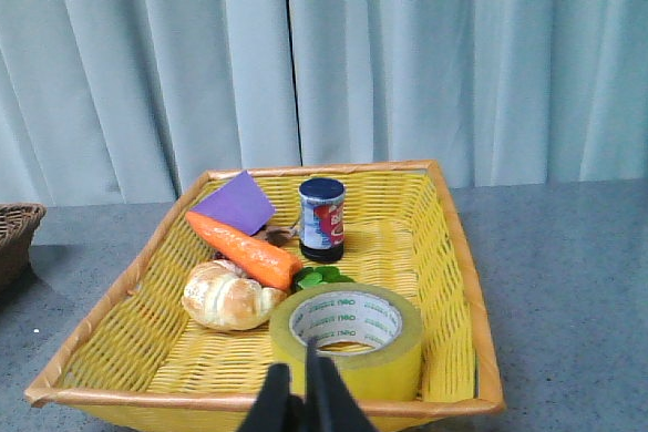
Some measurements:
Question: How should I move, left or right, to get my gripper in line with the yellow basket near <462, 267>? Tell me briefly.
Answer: Horizontally, the yellow basket near <462, 267> is offset from the gripper to the right.

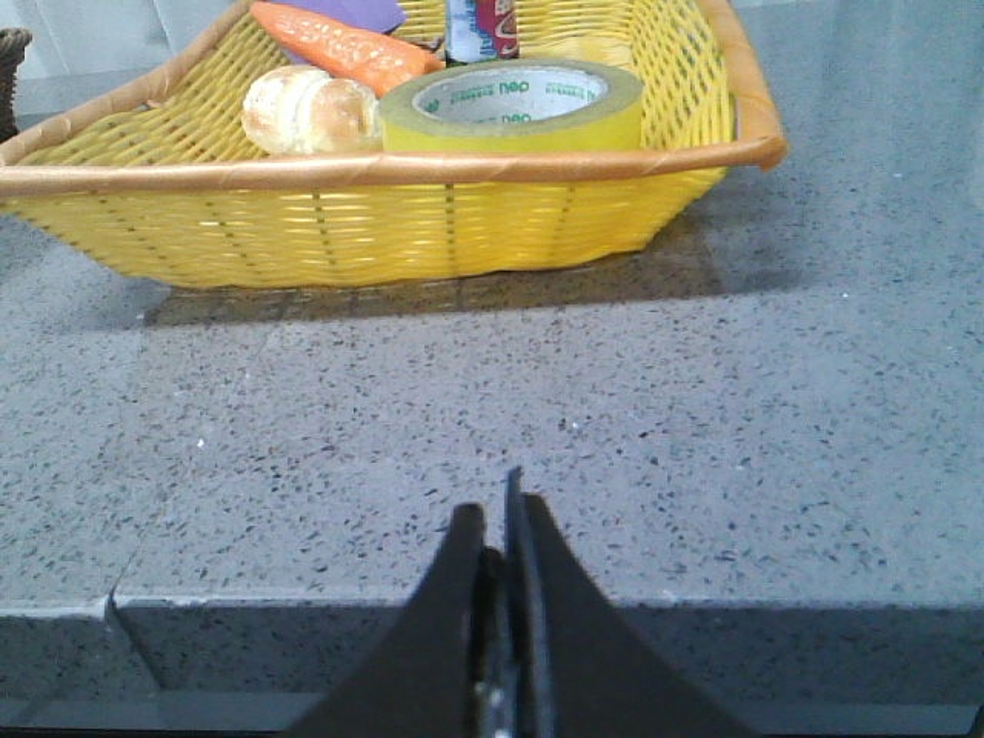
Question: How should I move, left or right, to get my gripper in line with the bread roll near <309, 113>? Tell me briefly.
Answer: Horizontally, the bread roll near <309, 113> is offset from the gripper to the left.

